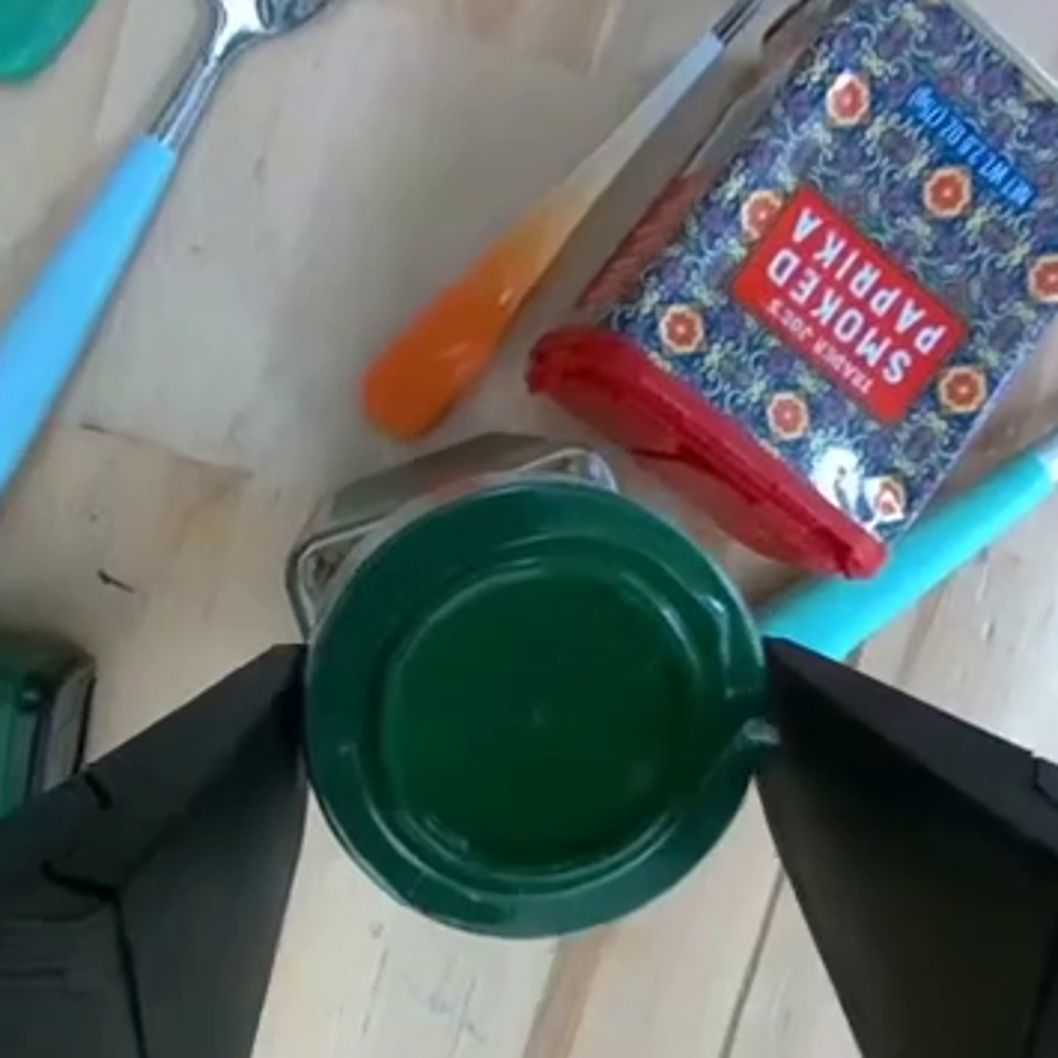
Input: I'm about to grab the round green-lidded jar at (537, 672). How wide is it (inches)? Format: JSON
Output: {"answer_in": 1.7}
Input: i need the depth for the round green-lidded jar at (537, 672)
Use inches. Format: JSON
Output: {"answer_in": 3.5}
